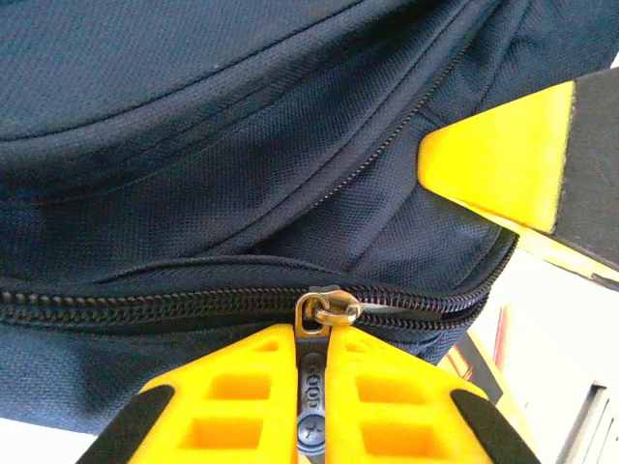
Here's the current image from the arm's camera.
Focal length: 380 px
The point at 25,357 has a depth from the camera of 7 cm.
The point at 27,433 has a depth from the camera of 12 cm.
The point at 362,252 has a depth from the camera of 10 cm.
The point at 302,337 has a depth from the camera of 8 cm.
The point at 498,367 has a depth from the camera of 33 cm.
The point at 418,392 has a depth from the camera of 6 cm.
